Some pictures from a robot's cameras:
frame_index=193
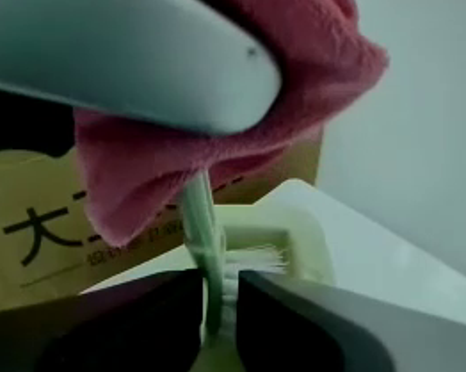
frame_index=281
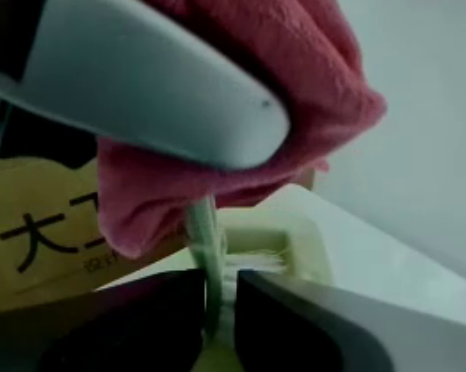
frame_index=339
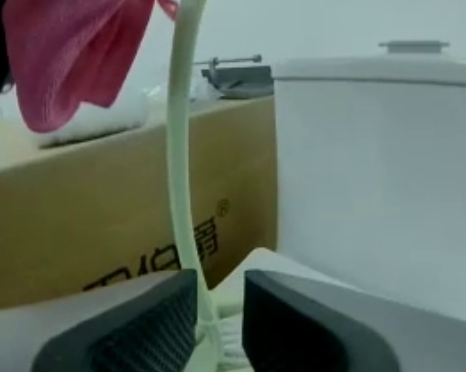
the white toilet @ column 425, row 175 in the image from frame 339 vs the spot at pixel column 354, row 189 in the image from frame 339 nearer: white toilet @ column 425, row 175 in the image from frame 339
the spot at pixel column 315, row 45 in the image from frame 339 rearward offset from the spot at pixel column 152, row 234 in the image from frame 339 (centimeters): 8.9
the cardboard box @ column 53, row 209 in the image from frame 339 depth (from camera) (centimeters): 29.1
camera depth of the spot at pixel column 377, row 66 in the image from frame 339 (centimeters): 26.1
